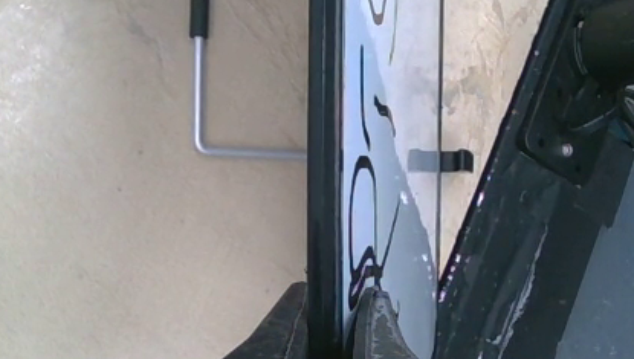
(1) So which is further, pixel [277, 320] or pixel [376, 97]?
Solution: Pixel [376, 97]
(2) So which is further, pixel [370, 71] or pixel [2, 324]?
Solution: Pixel [2, 324]
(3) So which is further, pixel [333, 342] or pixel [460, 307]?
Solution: Pixel [460, 307]
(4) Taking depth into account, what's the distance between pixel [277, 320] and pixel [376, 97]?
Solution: ~54 mm
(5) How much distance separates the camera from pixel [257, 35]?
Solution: ~368 mm
